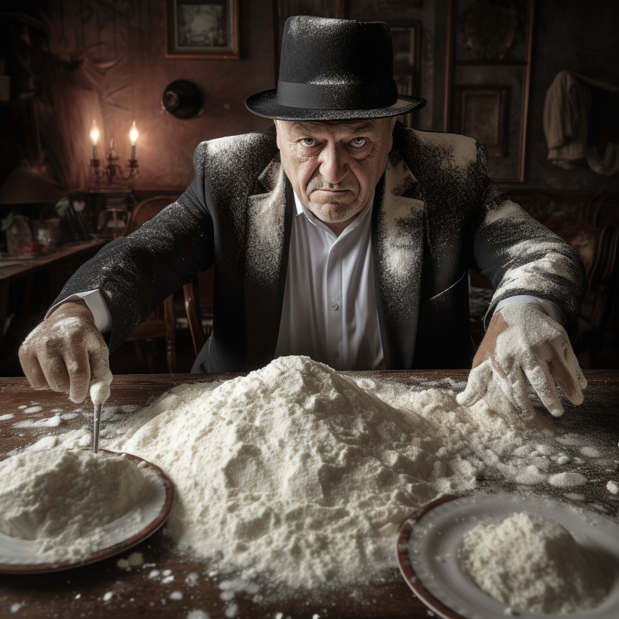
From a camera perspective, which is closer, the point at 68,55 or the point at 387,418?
the point at 387,418

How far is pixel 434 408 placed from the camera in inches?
43.9

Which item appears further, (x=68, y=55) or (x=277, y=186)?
(x=68, y=55)

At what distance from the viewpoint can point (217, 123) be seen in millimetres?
4594

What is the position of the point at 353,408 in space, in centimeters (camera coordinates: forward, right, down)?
(94, 7, 17)

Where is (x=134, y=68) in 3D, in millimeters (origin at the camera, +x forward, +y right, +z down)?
(4480, -1398, -1924)

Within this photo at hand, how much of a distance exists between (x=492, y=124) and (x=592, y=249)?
171 cm

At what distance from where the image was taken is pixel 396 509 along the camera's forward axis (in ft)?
2.51

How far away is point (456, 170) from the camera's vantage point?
1.72 m

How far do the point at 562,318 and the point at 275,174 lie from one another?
94cm

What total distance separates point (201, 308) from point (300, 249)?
6.69 feet

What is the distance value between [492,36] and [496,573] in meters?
4.76

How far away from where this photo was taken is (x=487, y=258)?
66.5 inches

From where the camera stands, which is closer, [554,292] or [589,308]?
[554,292]

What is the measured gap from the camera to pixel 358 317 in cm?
180

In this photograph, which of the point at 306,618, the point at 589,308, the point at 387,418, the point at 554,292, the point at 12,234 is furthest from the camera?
the point at 589,308

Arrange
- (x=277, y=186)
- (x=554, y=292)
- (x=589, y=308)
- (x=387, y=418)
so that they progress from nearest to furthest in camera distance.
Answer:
(x=387, y=418)
(x=554, y=292)
(x=277, y=186)
(x=589, y=308)

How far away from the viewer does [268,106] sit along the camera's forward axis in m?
1.46

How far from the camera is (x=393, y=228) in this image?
1.72 metres

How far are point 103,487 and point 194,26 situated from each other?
445cm

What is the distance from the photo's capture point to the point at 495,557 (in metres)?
0.63

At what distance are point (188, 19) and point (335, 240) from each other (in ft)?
11.3

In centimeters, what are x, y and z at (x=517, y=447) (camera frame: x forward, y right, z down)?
(98, 36, 24)
